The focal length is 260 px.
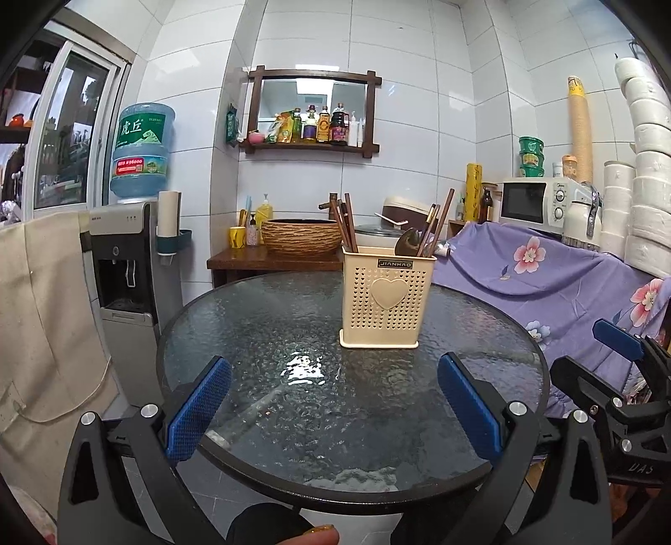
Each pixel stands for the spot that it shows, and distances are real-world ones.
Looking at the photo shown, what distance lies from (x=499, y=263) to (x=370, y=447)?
1007 millimetres

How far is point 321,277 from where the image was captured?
0.796 m

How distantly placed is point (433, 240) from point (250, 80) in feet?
4.855

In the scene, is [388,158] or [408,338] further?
[388,158]

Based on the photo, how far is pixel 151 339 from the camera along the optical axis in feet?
2.614

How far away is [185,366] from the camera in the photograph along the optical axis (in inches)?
12.42

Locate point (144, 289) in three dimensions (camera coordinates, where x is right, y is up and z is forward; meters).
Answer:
(-0.703, -0.027, 0.764)

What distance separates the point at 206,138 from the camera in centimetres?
86.9

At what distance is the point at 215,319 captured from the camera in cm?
47.1

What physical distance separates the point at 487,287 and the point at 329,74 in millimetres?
1374

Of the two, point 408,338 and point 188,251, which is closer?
point 408,338

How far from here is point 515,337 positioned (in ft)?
1.451

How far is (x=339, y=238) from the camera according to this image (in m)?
1.125

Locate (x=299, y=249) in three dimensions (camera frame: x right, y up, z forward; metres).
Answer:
(-0.144, 0.131, 1.038)

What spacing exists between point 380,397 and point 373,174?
1.324 metres

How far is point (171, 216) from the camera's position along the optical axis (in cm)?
76.0
